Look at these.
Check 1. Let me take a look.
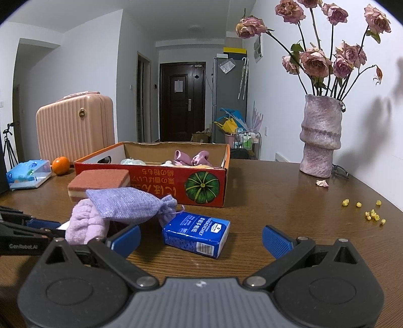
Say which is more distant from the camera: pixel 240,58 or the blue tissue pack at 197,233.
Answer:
Pixel 240,58
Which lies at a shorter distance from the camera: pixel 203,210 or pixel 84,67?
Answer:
Pixel 203,210
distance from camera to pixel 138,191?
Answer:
23.3 cm
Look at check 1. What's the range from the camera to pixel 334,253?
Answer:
6.6 cm
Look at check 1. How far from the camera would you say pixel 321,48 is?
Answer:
58.3 cm
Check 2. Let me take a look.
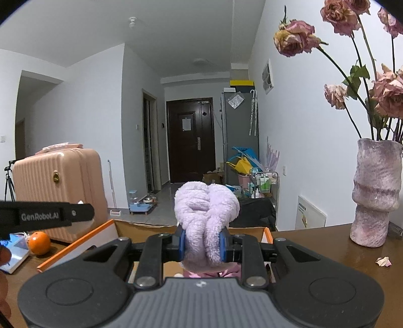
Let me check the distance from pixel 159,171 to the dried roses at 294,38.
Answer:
382.0 cm
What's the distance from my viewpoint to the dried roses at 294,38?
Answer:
16.6 cm
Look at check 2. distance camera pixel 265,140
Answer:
231.2 cm
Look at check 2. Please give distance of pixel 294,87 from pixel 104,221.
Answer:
143.5 cm
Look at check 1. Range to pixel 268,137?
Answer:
170.5 cm
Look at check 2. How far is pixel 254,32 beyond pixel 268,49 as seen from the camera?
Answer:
34.2 cm
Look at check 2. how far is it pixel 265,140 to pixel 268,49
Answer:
117.0 cm
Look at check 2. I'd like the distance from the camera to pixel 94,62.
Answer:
222.3 cm
